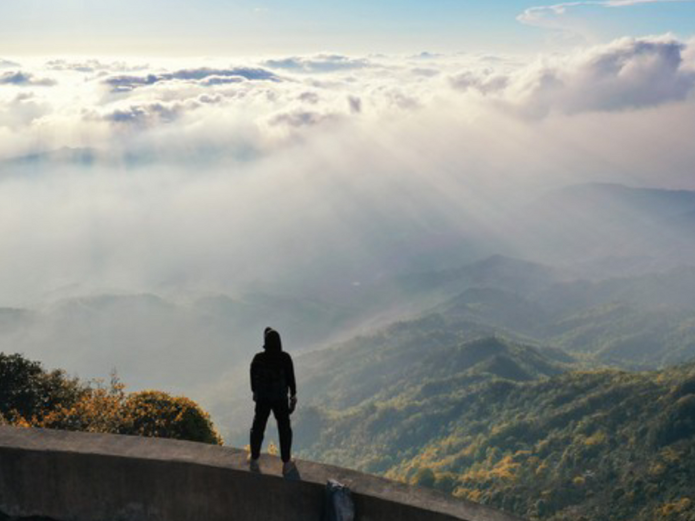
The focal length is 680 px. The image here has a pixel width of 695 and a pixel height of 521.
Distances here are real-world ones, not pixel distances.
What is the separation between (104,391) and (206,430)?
15.0 feet

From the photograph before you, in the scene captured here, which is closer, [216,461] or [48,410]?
[216,461]

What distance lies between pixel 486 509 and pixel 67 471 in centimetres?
608

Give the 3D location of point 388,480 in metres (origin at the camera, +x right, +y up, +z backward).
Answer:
(0.58, -3.16, -9.82)

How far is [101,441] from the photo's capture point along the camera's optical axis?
10189mm

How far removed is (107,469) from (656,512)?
224ft

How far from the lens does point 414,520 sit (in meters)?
9.27

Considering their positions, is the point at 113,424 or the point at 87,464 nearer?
the point at 87,464

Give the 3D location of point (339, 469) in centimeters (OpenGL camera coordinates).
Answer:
(-13, -310, -1008)

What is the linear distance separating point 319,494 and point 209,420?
8.44 m

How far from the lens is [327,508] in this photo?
30.3ft

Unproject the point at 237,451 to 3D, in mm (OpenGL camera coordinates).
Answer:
(-1676, -2906, -10301)

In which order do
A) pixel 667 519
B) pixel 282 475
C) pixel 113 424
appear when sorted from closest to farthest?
pixel 282 475
pixel 113 424
pixel 667 519

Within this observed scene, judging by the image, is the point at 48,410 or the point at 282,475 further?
the point at 48,410

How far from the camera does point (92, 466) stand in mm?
9675

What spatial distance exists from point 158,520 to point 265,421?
2.08 meters

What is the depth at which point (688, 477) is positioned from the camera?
75251 millimetres

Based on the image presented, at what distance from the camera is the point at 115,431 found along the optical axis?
49.3 ft

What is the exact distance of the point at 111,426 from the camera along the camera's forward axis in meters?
15.1

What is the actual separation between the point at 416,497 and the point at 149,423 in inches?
325

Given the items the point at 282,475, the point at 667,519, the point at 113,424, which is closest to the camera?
the point at 282,475

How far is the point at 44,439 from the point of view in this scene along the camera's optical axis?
10.2 meters

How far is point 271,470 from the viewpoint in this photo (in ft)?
31.4
